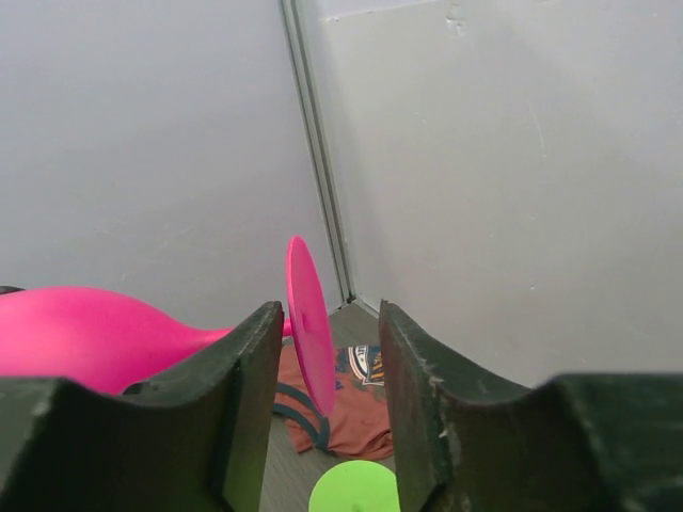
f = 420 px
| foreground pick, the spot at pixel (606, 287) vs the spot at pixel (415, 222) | spot at pixel (606, 287) |
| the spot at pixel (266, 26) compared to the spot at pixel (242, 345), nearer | spot at pixel (242, 345) |
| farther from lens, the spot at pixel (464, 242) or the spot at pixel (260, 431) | spot at pixel (464, 242) |
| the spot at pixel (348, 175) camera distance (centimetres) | 83.2 |
